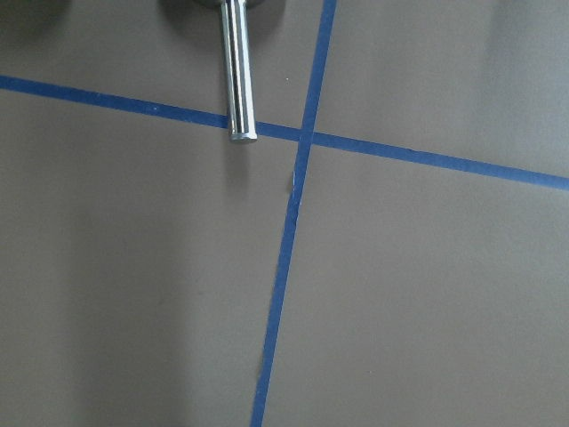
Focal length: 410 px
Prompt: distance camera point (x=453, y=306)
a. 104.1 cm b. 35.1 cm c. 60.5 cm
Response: b

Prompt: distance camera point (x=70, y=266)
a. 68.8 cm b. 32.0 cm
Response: b

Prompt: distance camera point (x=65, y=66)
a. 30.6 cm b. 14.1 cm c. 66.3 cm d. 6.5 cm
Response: a

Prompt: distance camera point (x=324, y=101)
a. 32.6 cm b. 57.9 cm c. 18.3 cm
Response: a

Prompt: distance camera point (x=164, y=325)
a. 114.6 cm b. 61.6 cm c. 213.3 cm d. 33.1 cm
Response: d

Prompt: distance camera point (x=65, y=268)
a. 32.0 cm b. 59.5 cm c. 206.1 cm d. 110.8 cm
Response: a

